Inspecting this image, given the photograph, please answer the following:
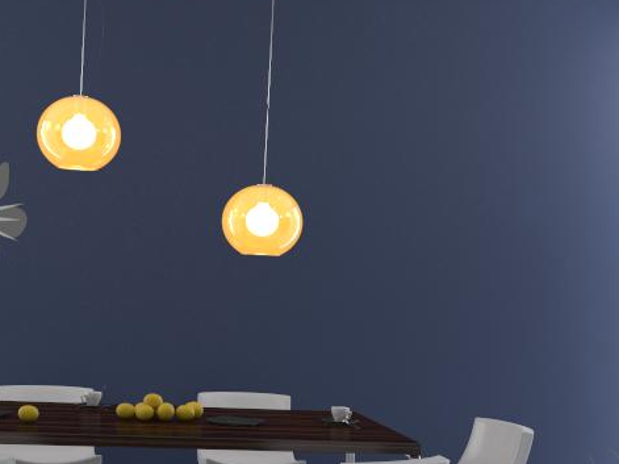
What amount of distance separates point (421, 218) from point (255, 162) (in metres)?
1.04

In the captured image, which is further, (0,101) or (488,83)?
(488,83)

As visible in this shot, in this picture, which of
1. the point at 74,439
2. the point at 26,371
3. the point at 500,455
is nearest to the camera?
the point at 74,439

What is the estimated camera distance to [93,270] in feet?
21.4

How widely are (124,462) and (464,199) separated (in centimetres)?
251

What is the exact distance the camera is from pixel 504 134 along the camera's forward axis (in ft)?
23.1

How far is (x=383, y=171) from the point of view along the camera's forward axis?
6.87 m

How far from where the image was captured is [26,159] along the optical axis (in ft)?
21.2

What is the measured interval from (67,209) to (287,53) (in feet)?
5.07

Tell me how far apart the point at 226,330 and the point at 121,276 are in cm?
67

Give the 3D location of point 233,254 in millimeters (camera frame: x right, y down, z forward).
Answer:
(-438, 129, 6679)

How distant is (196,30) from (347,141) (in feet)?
3.52

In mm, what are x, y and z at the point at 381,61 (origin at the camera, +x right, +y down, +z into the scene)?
(420, -994, 6896)

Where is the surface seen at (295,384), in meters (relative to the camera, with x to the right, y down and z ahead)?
(-0.08, 0.88, 6.72)

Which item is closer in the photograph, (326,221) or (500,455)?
(500,455)

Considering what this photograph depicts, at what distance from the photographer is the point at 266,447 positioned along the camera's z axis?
15.0ft

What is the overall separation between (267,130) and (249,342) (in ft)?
4.01

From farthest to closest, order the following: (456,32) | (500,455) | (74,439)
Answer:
(456,32)
(500,455)
(74,439)

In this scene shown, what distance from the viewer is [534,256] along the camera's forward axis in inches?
277

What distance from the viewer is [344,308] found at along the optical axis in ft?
22.3

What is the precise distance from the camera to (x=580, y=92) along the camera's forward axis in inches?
281

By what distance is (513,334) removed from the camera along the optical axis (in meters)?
7.00

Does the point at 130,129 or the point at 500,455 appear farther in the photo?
the point at 130,129
